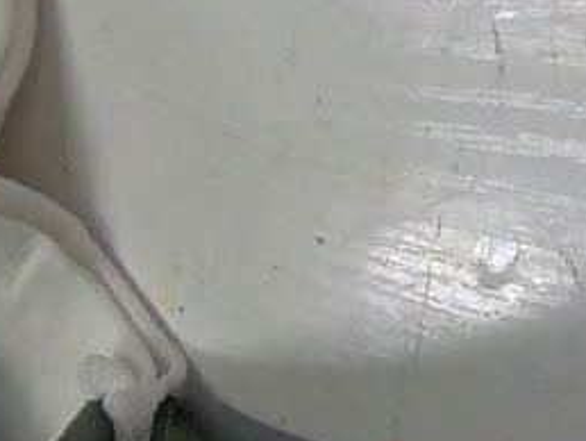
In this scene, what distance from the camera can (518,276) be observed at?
0.341 feet

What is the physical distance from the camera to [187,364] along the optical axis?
144mm

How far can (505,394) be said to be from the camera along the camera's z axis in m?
0.107

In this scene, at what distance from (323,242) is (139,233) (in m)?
0.039

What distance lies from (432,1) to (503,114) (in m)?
0.016

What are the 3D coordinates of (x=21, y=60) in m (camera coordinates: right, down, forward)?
(-0.050, -0.029, 0.161)

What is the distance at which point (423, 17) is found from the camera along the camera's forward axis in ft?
0.355

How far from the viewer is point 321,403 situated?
126 mm

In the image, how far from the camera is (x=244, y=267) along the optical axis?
0.434 feet

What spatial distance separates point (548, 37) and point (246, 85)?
0.143 ft

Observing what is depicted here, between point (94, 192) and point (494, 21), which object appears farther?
point (94, 192)

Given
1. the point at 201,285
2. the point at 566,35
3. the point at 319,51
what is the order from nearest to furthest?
the point at 566,35 → the point at 319,51 → the point at 201,285

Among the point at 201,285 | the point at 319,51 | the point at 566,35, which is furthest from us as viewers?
the point at 201,285

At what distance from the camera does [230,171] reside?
132 mm

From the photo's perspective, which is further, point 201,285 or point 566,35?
point 201,285

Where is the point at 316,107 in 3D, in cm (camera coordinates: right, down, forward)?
(0.3, -1.4, 12.0)

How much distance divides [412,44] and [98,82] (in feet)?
0.201

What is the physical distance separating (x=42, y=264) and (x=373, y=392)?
6.8cm

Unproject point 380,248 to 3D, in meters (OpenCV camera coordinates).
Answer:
(0.011, 0.004, 0.116)

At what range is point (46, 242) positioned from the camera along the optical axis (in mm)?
154

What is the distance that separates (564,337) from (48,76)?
10.1cm

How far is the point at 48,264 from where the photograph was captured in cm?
15.5
